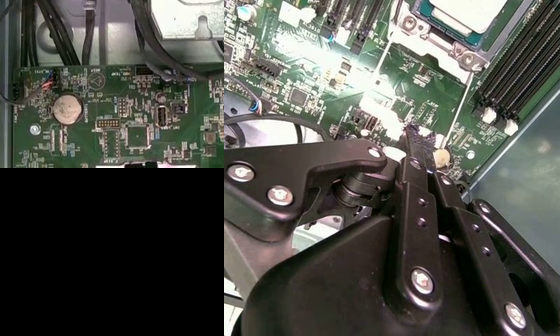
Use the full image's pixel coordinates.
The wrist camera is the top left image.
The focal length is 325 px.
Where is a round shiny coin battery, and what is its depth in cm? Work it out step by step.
Position in the image: (66, 107)
Endpoints: (51, 109), (83, 109)
Apparent span = 83 - 51 = 32 px
True span ≈ 2.2 cm
Distance from the camera = focal length · true span / apparent span = 325 · 2.2 / 32 = 22.3 cm
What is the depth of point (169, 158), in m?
0.226
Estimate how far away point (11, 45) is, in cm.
23.5
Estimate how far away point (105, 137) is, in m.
0.228
